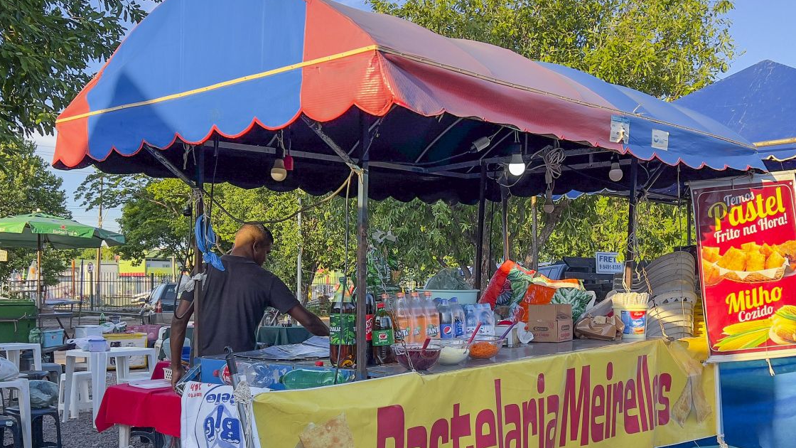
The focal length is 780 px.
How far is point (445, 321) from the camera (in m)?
4.223
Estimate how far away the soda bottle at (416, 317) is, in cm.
399.8
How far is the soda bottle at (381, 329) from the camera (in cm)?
394.1
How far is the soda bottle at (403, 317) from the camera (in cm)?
398.2
